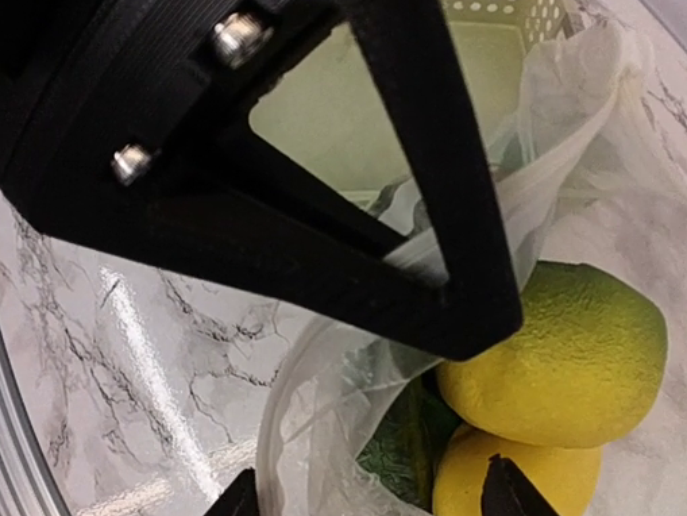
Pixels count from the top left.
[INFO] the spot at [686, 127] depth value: 336 mm
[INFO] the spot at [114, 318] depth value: 326 mm
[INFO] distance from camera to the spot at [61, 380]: 317 mm
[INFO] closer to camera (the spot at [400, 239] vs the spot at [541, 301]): the spot at [400, 239]
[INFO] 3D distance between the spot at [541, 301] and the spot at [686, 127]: 373 mm
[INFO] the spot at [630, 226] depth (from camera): 319 mm
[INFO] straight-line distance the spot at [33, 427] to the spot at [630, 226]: 510 mm
